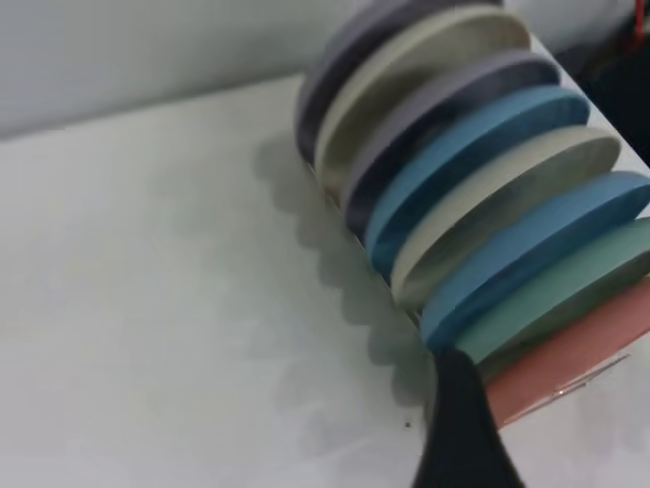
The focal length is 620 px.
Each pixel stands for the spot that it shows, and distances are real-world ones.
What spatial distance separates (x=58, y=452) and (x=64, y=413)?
2.1cm

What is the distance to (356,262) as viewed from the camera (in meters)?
0.44

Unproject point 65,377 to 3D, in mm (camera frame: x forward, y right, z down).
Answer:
(352, -149, 71)

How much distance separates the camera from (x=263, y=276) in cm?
41.3

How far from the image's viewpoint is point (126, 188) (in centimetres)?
42.2

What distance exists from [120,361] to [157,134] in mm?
171

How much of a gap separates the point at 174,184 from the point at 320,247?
110 mm

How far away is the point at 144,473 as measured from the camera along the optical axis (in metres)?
0.34

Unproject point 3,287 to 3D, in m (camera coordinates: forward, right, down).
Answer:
(0.369, -0.192, 0.021)

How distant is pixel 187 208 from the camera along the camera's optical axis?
16.73 inches

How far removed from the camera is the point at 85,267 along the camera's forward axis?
1.269 ft

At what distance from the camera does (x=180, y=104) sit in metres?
0.47

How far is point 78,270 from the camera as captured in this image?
0.39 meters

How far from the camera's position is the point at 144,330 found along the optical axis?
0.38m

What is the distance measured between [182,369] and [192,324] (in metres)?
0.03

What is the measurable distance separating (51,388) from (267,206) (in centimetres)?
18.0

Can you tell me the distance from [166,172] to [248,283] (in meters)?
0.10

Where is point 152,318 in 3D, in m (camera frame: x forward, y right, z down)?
(0.382, -0.109, 0.041)
